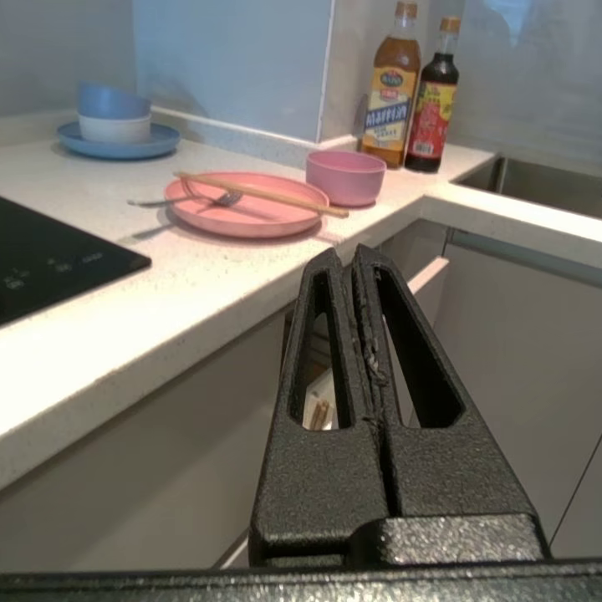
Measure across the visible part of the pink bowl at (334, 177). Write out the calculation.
Actual span ≈ 10.6 cm
Edge pixels: (306, 174), (382, 183)
Apparent span = √((382 - 306)² + (183 - 174)²) = 77 px
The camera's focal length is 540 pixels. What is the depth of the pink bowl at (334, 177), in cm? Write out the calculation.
Distance = focal length × actual span / apparent span = 540 × 10.6 / 77 = 74.3 cm
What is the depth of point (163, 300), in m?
0.455
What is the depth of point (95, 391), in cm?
35.2
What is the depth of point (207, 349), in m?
0.455
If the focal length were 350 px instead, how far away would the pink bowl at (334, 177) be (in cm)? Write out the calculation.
Distance = focal length × actual span / apparent span = 350 × 10.6 / 77 = 48.2 cm
